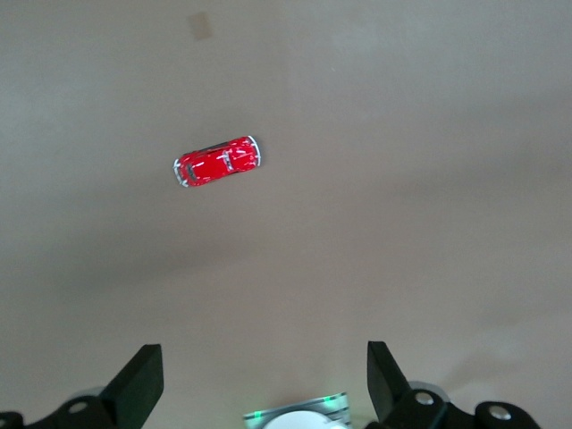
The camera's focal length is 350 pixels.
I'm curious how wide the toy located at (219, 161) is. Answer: roughly 1.7 in
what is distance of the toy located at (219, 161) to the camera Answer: Estimated at 18.0 in.
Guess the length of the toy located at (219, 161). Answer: Probably 4.7 in.
